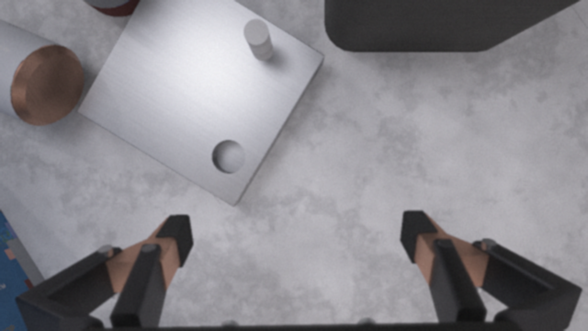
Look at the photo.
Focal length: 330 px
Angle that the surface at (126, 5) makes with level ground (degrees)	89°
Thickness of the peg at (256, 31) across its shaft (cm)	1.4 centimeters
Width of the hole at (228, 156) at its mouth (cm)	2.2 centimeters
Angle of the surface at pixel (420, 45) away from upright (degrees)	0°
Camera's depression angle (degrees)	87°
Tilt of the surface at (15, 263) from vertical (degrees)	0°
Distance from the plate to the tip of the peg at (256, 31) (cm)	3.1 centimeters
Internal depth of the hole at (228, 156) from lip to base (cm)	1.3 centimeters
